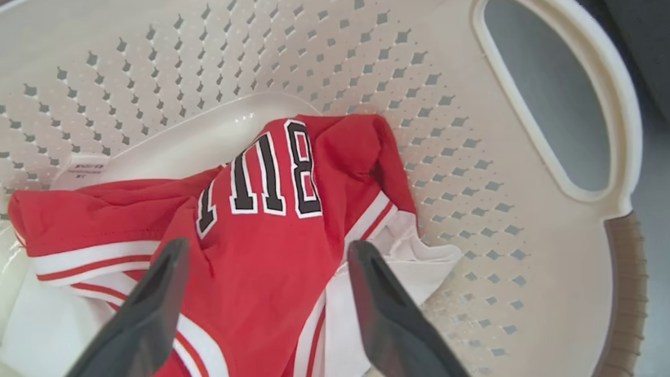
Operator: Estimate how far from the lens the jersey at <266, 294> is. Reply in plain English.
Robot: Looking through the camera, the jersey at <266, 294> is about 0.180m away.
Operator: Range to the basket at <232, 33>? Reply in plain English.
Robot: The camera's distance to the basket at <232, 33> comes out to 0.223m.
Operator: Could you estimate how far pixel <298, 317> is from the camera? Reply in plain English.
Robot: Pixel <298, 317> appears at a camera distance of 0.190m.
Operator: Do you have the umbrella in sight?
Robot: no
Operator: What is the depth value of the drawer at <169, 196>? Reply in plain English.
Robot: I'd need a view that shows the drawer, and this one doesn't.
